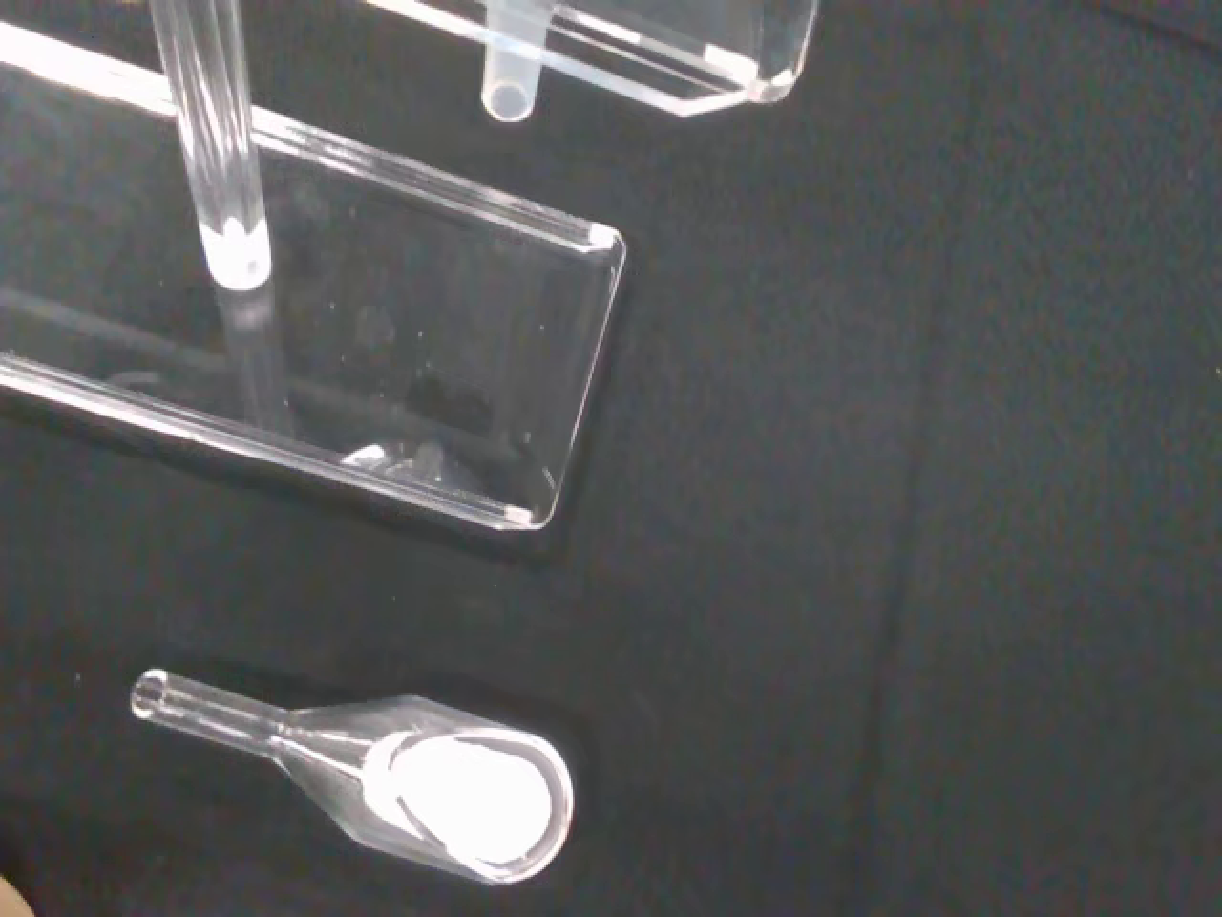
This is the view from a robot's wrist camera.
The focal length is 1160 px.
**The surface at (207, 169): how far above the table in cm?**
6.2cm

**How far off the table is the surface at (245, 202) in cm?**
4.7cm

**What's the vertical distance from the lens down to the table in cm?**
30.4cm

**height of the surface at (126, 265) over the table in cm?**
0.0cm

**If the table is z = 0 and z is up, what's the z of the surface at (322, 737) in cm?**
1.7cm

